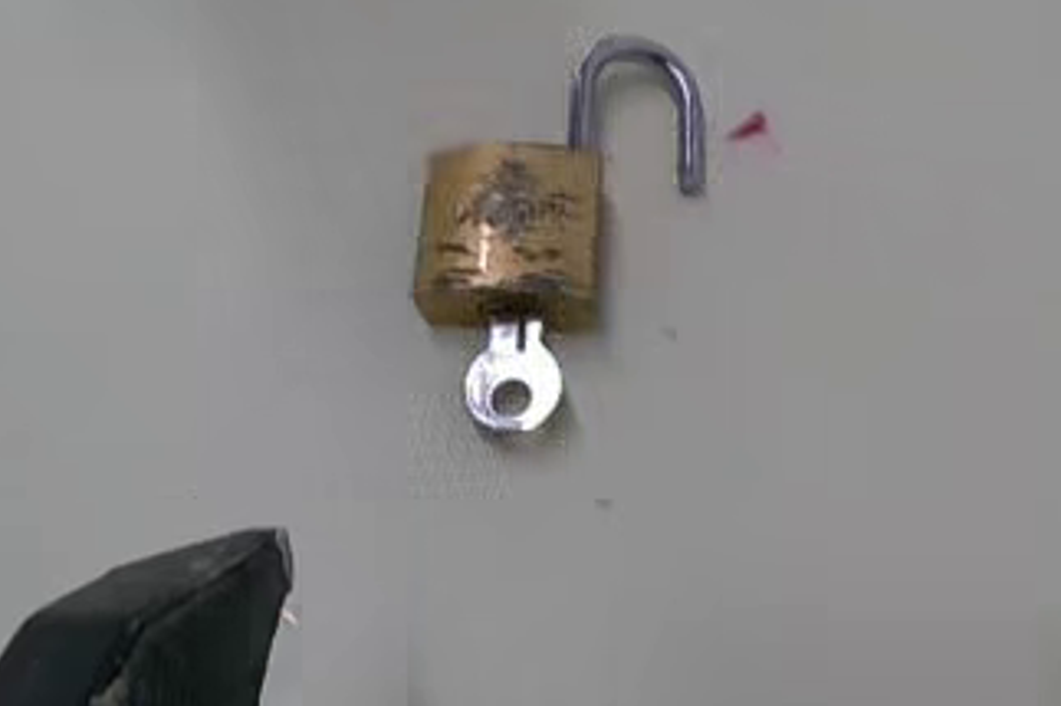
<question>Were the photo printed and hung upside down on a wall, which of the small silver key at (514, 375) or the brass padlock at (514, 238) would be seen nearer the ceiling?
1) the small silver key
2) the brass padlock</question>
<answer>1)</answer>
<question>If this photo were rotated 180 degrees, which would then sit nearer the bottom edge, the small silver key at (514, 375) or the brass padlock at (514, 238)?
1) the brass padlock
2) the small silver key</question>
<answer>1)</answer>
